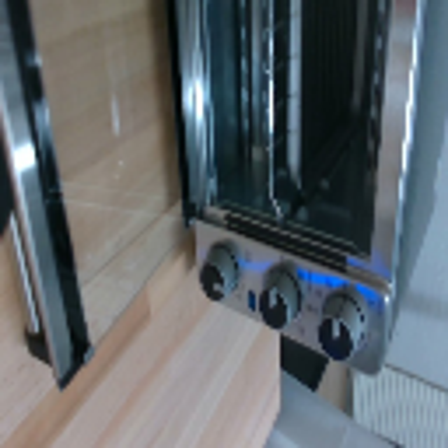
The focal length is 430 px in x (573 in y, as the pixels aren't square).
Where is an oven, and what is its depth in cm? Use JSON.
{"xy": [295, 117], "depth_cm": 39.4}
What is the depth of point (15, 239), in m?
0.287
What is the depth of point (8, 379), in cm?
30.9
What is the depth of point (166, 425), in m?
0.491
